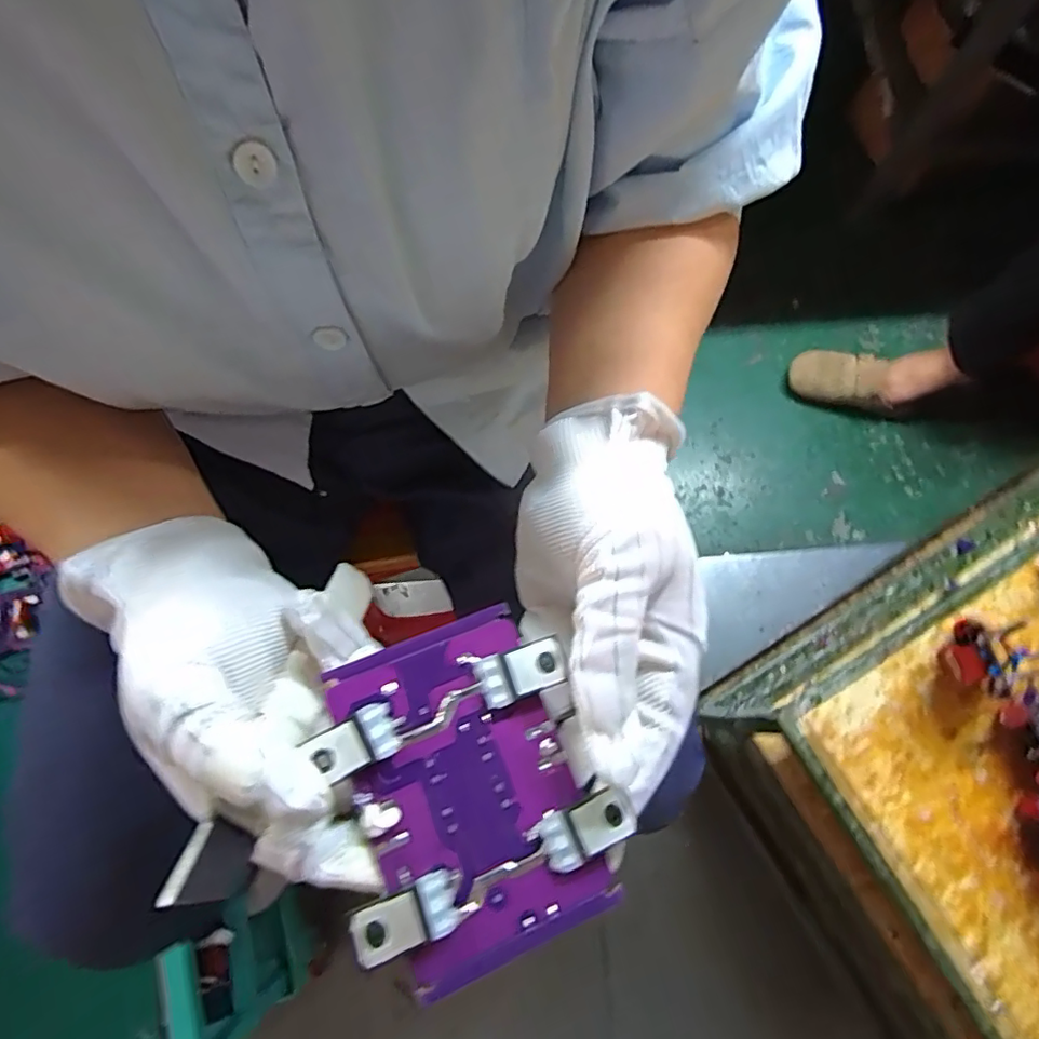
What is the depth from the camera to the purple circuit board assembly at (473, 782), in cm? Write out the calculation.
Edges: (386, 648), (520, 956)
Real size across the view ≈ 10.3 cm
Apparent size = √((520 − 386)² + (956 − 648)²) = 336 px
Focal length ≈ 610 px
Depth = focal length × real size / apparent size = 610 × 10.3 / 336 = 18.7 cm
